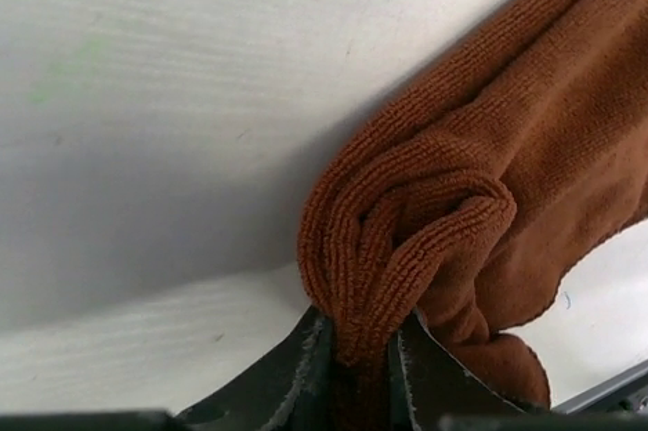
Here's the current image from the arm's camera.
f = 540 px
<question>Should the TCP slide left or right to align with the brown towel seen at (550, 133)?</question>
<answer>Right.</answer>
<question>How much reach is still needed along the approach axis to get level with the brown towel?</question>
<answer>Approximately 4.8 cm.</answer>
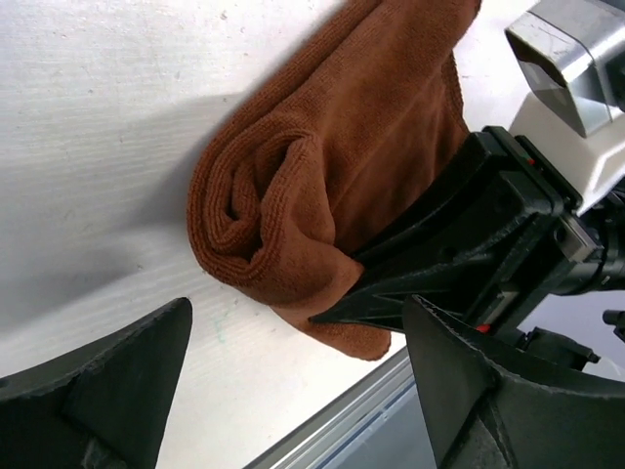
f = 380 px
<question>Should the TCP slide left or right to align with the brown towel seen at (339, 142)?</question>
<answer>Right.</answer>
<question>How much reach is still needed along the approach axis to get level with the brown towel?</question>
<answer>Approximately 7.6 cm.</answer>
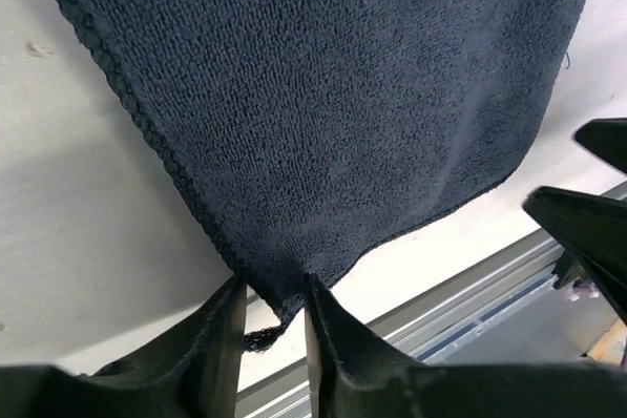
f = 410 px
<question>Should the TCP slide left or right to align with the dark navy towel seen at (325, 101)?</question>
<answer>Right.</answer>
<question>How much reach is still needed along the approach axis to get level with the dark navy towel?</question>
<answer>Approximately 1.7 cm.</answer>
